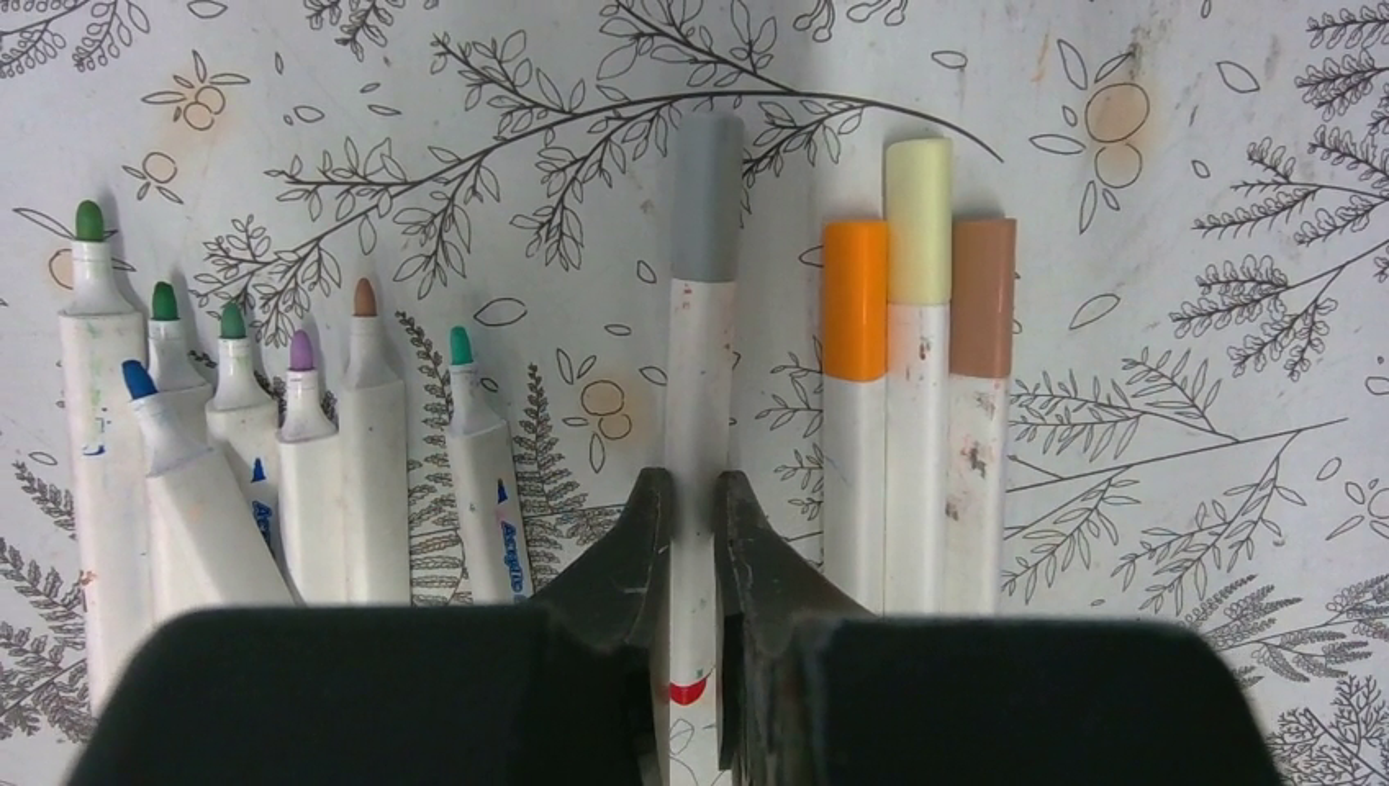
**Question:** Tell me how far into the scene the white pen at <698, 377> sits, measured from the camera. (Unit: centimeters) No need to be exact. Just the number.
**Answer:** 14

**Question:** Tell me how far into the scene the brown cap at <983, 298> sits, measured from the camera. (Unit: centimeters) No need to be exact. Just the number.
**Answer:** 14

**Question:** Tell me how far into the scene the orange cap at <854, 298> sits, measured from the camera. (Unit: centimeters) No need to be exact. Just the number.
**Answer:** 14

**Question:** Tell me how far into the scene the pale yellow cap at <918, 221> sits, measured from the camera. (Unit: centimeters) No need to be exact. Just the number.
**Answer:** 13

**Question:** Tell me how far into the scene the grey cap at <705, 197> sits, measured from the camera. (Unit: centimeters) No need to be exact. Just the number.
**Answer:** 13

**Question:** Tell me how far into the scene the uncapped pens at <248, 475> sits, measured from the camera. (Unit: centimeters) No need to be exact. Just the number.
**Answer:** 14

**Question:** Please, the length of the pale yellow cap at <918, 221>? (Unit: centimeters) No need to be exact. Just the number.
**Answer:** 3

